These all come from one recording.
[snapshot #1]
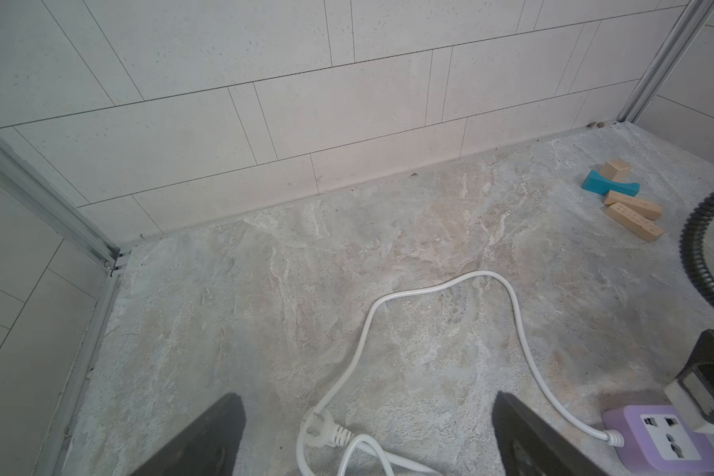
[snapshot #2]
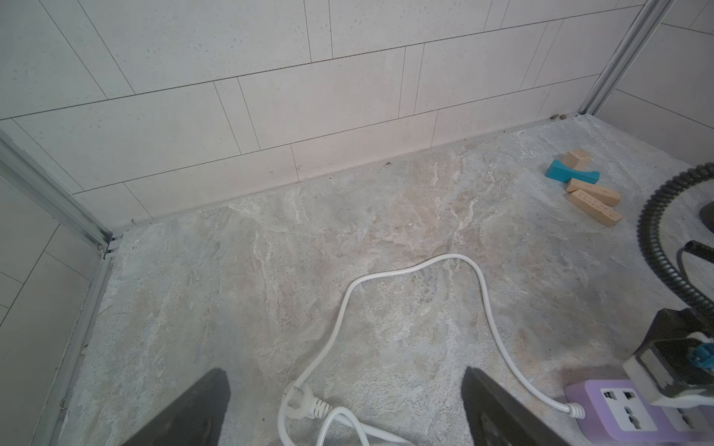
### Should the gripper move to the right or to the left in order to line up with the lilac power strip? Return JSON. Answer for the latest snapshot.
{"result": "right"}

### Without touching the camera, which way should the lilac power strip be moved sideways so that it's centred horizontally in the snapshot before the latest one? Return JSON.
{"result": "left"}

